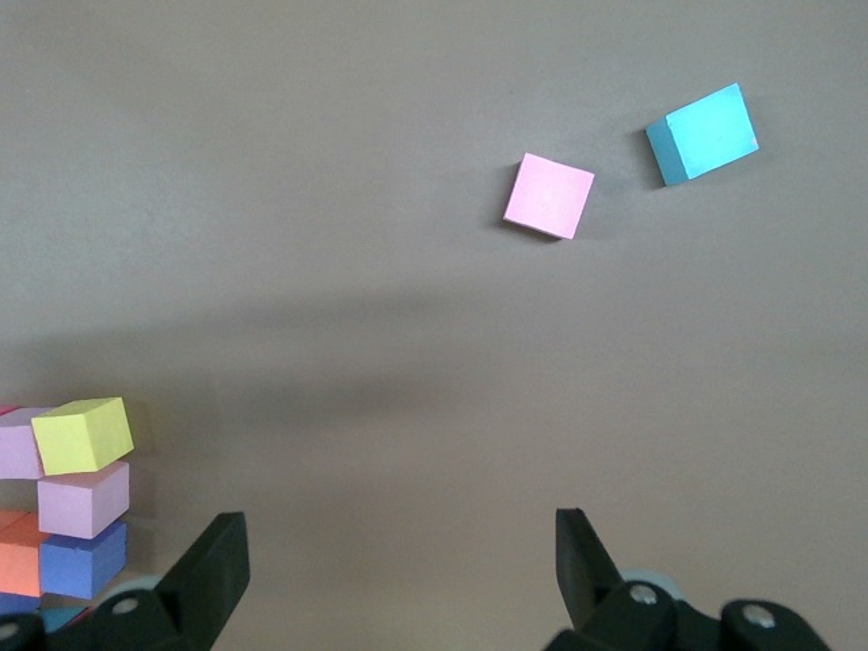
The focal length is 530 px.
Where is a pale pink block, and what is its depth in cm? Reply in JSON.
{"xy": [549, 193], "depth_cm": 45.3}
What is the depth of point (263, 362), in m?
0.566
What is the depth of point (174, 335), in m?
0.570
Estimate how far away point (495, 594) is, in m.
0.594
